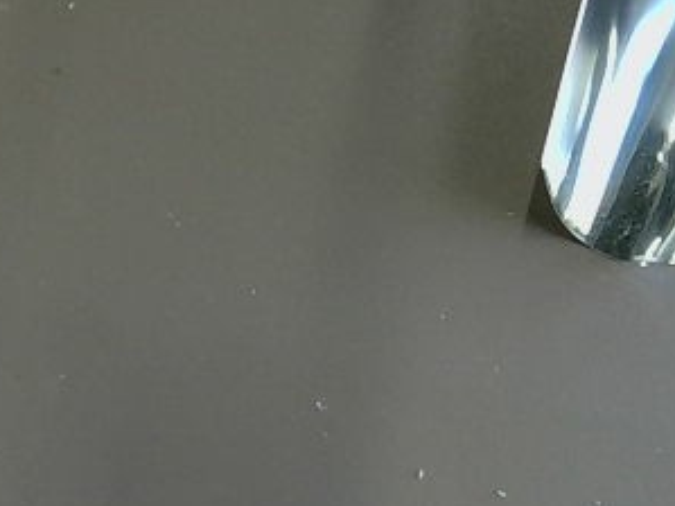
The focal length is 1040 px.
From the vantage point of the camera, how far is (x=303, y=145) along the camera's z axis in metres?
0.382

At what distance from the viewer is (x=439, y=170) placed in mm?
377

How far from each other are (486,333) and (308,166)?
0.088 metres

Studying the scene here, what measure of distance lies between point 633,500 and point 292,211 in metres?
0.158

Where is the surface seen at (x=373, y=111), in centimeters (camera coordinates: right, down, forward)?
(1.3, -5.1, 38.2)

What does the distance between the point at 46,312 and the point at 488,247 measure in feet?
0.513

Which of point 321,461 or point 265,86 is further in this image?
point 265,86

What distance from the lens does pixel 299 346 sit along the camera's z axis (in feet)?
1.211

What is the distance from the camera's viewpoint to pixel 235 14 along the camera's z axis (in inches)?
15.43

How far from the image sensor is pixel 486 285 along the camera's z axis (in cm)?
36.8

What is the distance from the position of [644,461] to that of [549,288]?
70mm

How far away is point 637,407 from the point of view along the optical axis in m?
0.356

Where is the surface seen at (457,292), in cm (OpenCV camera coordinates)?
(4.2, 1.4, 36.8)

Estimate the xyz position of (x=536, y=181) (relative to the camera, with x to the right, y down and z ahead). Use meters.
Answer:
(0.072, -0.026, 0.373)

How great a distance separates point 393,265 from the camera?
1.220 feet

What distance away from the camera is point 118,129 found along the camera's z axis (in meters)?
0.388

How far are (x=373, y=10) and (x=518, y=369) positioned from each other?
0.464ft

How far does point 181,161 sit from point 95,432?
9.9cm

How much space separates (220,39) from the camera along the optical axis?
391mm
